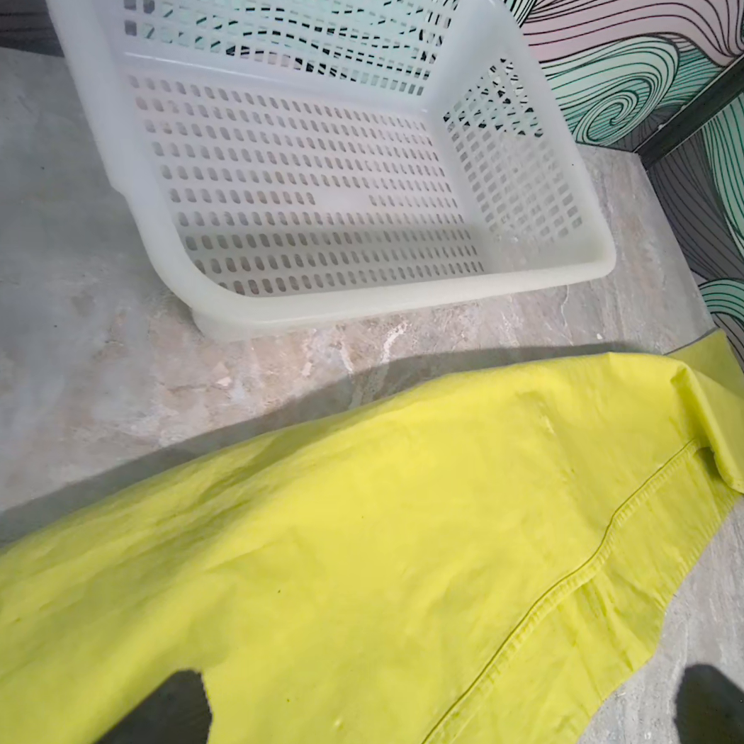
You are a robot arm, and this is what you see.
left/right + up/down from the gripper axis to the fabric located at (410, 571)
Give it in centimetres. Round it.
The sideways and vertical offset from the gripper's axis to the fabric located at (410, 571) is 2 cm to the left and 14 cm down.
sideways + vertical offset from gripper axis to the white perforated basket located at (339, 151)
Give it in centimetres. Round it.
Go 9 cm to the left and 9 cm up.
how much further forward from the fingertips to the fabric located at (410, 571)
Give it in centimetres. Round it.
17 cm.
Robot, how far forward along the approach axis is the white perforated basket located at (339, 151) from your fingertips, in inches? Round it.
It's 15 in.
